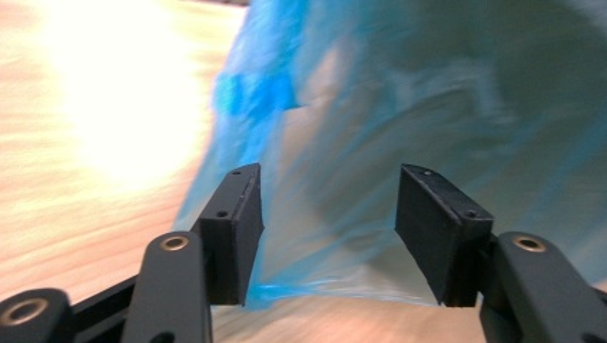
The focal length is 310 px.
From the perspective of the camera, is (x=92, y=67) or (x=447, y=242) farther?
(x=92, y=67)

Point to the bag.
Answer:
(400,122)

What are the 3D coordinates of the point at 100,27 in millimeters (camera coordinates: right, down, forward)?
(-188, -134, 286)

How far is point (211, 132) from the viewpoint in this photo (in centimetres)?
22.6

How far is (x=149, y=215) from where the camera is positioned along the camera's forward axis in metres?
0.160

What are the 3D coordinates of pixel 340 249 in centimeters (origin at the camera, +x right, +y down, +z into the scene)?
(2.1, 4.5, 17.9)

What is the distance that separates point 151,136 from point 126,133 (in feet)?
0.046

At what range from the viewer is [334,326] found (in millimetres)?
150

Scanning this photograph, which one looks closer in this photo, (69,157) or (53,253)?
(53,253)

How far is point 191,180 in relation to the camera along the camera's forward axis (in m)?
0.186

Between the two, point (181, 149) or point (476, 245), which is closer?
point (476, 245)

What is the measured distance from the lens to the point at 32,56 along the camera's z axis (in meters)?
0.223

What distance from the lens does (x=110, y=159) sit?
0.584 ft

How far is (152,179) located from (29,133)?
7.2 centimetres

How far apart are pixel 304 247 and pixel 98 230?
103 mm

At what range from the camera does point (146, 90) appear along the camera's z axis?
0.779 feet

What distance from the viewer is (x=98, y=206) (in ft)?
0.505

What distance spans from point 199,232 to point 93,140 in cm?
15.2
